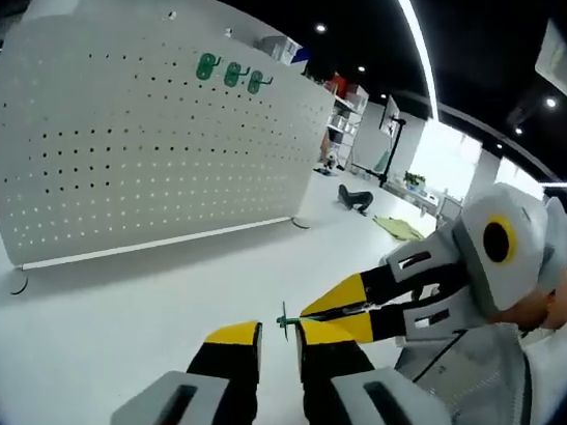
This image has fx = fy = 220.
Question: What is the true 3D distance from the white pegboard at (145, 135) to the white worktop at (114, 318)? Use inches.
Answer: roughly 10.1 in

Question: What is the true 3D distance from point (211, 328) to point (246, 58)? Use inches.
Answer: roughly 16.5 in

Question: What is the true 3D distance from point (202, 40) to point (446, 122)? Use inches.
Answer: roughly 240.7 in

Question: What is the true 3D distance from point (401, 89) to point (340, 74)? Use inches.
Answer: roughly 60.1 in

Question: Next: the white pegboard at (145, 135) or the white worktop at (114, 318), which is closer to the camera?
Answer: the white worktop

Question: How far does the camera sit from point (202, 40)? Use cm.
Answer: roughly 23.6 cm

